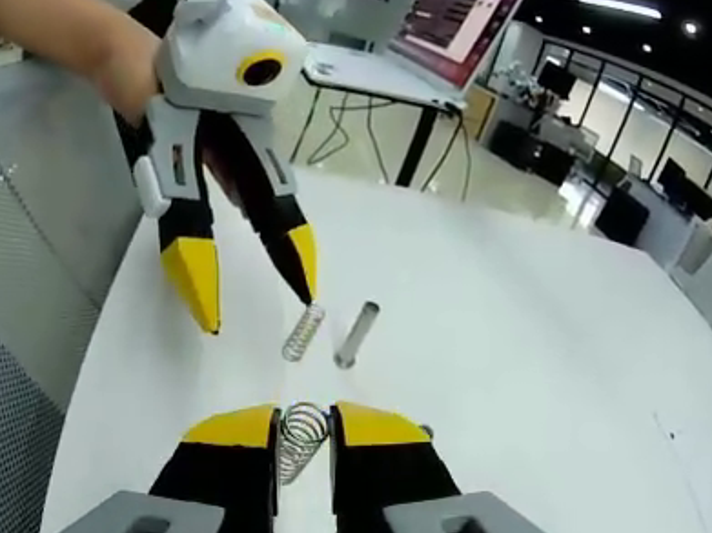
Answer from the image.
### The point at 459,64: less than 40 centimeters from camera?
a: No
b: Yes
a

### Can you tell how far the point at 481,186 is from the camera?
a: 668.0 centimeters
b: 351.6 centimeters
b

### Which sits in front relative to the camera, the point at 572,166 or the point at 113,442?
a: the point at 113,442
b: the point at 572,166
a

